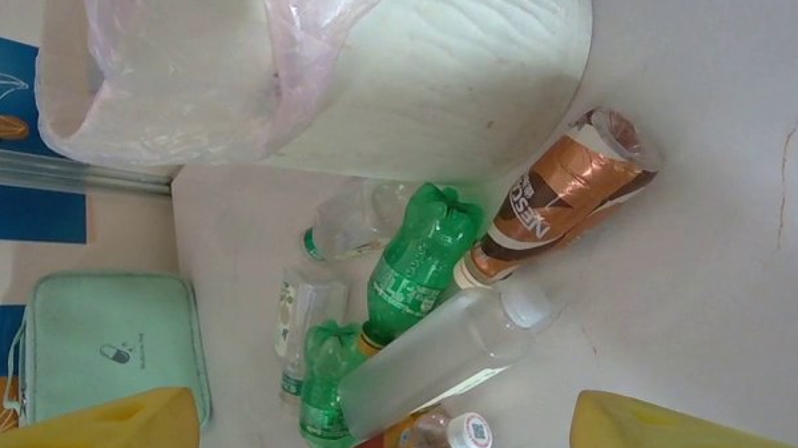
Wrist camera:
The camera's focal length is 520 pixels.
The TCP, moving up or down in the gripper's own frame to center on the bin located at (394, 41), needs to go 3.9 centimeters up.
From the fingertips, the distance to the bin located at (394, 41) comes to 20.1 centimeters.
